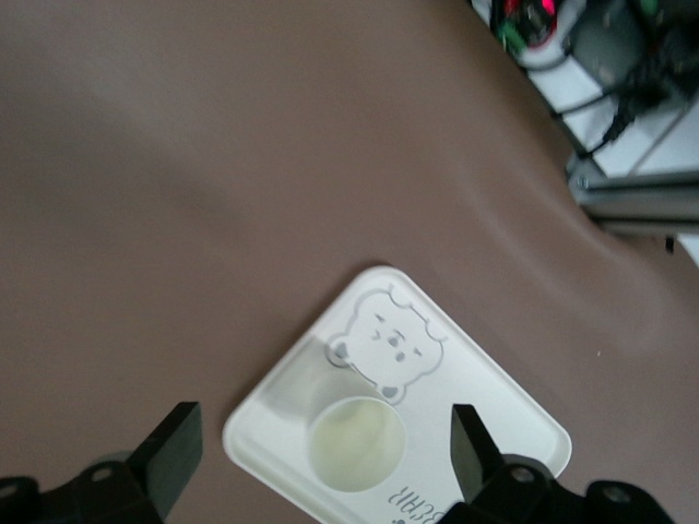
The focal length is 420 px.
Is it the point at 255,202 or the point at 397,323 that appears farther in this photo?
the point at 397,323

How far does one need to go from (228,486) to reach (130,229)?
0.240 metres

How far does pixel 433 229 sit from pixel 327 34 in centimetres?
18.8

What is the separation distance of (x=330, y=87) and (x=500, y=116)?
15.9 centimetres

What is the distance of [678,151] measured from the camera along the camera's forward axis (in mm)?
432

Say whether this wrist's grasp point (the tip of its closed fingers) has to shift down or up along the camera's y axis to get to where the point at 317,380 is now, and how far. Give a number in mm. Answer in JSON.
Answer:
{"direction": "down", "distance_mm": 39}

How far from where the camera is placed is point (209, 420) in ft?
1.201

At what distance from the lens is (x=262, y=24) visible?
334 millimetres

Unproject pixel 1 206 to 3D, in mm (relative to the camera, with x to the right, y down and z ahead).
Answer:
(-261, -45, 312)

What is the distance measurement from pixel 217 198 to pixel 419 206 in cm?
17.4

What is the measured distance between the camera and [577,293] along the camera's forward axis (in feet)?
1.409

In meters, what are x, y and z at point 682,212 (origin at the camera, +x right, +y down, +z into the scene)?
(0.250, -0.041, 0.319)

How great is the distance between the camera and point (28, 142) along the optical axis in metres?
0.311

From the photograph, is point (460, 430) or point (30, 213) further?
point (30, 213)

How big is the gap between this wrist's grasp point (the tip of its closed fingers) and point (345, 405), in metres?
0.229

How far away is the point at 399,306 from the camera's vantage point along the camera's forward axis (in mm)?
383

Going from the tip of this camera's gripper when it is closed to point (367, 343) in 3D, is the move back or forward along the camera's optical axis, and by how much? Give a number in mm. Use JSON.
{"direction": "forward", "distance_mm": 218}

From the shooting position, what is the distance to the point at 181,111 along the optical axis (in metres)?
0.330

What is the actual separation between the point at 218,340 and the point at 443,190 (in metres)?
0.238

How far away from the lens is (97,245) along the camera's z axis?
12.97 inches

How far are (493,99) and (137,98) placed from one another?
30.1cm

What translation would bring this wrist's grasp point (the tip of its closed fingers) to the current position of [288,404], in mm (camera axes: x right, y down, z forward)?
(-46, 59, 208)

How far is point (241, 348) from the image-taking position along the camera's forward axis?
36.4cm

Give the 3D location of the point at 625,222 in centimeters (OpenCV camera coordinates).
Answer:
(25.0, -4.1, 38.5)

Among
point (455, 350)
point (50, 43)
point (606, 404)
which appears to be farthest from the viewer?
point (606, 404)

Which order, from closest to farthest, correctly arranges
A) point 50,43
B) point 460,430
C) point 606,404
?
1. point 460,430
2. point 50,43
3. point 606,404

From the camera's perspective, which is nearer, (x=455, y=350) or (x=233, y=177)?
(x=233, y=177)
